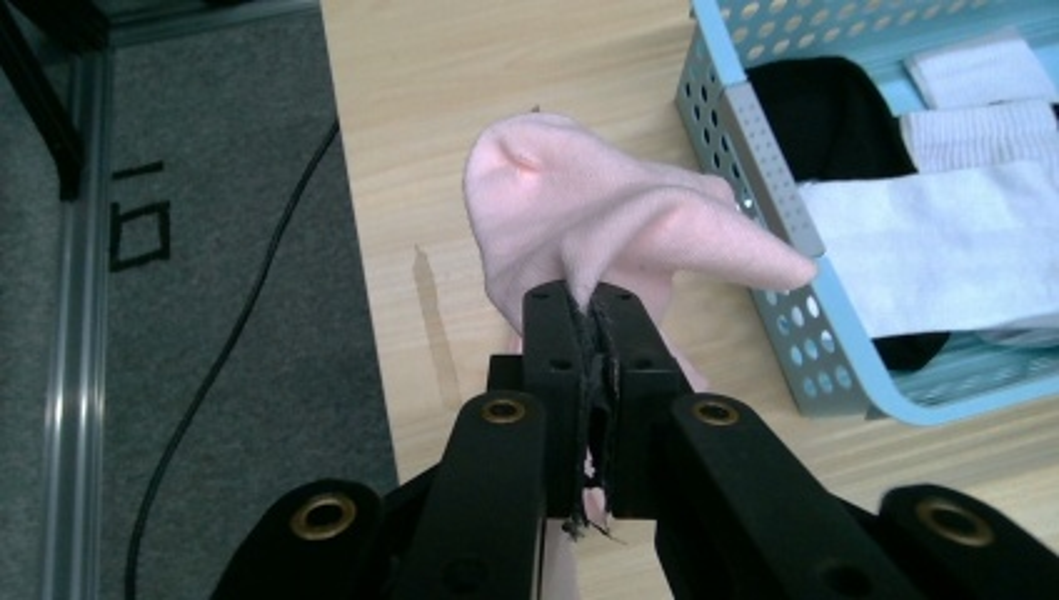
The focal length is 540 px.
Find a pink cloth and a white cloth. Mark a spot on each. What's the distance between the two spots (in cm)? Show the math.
Pink cloth: pixel (543, 181), depth ≈ 15.0 cm
White cloth: pixel (940, 238), depth ≈ 26.3 cm
Offset in the image plane ≈ 19.7 cm
Depth offset = 26.3 - 15.0 = 11.3 cm
Distance = √(offset in the image plane² + depth offset²) = √(19.7² + 11.3²) = 22.7 cm
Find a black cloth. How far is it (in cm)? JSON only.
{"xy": [832, 123], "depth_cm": 29.6}
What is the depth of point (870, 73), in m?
0.31
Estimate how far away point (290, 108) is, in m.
1.07
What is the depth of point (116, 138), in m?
1.06
